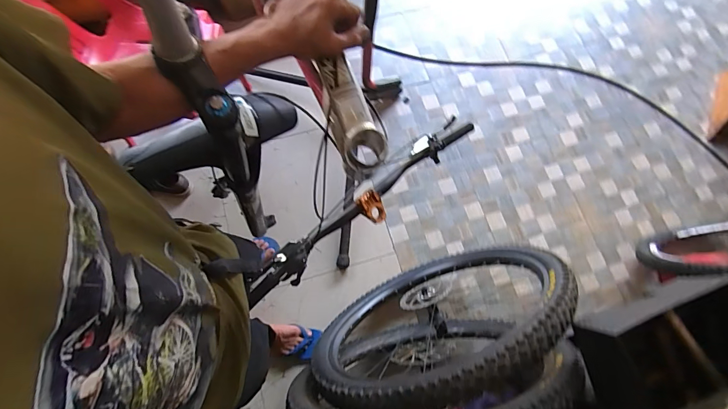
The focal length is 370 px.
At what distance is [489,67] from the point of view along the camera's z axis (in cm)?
169.2

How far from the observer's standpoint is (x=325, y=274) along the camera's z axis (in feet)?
4.607

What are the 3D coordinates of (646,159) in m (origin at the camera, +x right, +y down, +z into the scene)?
(1.217, -0.193, 1.608)

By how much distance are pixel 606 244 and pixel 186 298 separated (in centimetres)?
161.8

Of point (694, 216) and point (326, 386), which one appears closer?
point (326, 386)

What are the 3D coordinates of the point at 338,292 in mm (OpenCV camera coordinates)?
(-93, 327, 1378)

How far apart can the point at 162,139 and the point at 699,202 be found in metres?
1.966

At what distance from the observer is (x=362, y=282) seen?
1388 mm

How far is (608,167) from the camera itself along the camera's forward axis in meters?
1.579

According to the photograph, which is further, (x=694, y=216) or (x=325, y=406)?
(x=694, y=216)

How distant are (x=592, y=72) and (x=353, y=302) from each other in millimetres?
1492

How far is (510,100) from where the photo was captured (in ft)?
5.404

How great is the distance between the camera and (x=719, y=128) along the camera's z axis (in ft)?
5.304

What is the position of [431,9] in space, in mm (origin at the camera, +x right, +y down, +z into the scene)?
(322, -933, 1785)

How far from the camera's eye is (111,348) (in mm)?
261

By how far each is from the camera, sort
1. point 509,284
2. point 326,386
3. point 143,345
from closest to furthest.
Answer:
point 143,345 < point 326,386 < point 509,284

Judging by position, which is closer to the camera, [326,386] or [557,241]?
[326,386]

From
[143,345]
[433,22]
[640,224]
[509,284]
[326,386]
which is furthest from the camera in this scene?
[433,22]

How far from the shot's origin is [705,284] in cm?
73.7

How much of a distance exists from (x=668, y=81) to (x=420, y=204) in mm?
1329

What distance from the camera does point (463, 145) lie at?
158.8cm

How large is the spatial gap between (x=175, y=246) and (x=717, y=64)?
2.396 metres

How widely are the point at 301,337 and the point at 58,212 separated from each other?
1.181 metres
